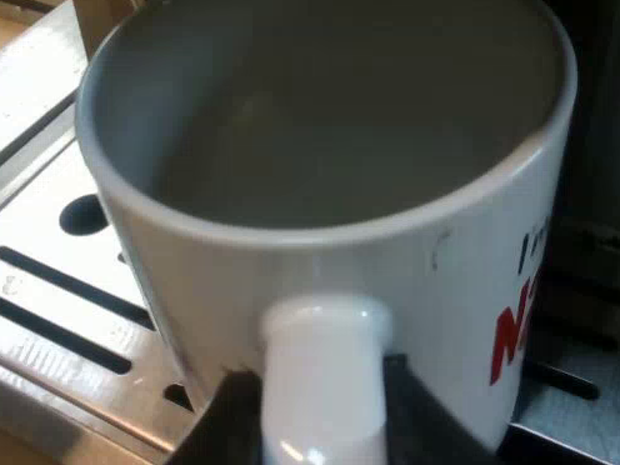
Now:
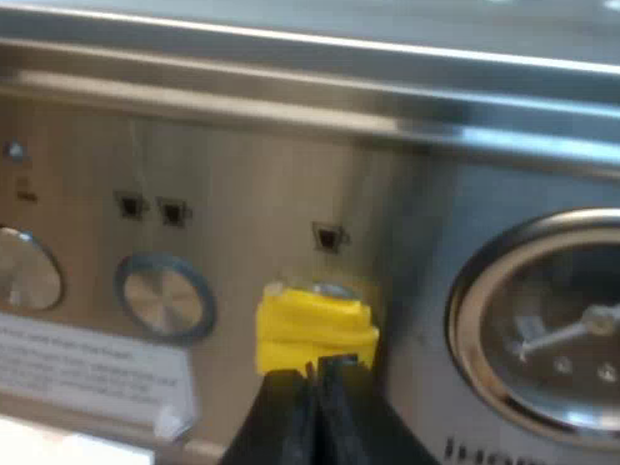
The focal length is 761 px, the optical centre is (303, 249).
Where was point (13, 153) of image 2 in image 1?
out of view
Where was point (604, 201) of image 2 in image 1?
out of view
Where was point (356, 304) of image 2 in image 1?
out of view
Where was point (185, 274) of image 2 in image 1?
out of view
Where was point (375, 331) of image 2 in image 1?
out of view
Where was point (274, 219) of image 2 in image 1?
out of view
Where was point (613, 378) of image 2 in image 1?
out of view
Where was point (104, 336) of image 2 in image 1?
out of view
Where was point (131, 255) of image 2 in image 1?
out of view
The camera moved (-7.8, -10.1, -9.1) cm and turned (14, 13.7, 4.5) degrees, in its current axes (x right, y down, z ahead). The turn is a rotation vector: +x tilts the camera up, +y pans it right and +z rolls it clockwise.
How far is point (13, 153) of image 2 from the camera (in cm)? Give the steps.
In image 1: out of view, so can't triangulate
Depth by eye ≈ 13.0 cm
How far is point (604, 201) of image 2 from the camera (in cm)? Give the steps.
In image 1: out of view, so can't triangulate
Depth by eye ≈ 10.7 cm
